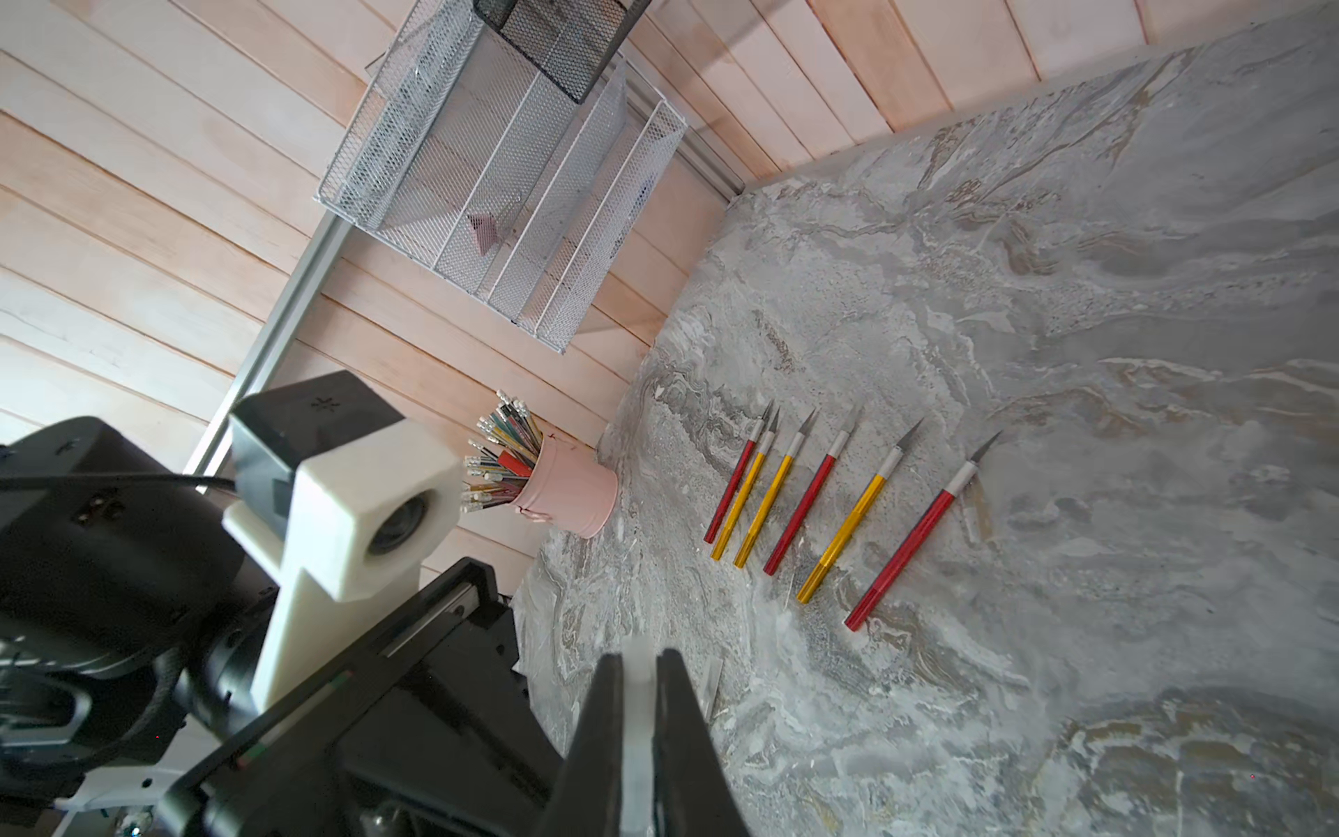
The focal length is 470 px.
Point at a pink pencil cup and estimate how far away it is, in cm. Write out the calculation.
Pixel: (569, 492)
Edges: (533, 472), (611, 511)
Apparent span = sqrt((611 - 533)^2 + (511 - 472)^2) = 87 px
Physical span: about 11.3 cm
Depth = focal length * physical span / apparent span = 470 * 11.3 / 87 = 61.0 cm
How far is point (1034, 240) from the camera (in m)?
0.297
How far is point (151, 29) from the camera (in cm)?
49.8
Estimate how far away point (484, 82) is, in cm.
57.9
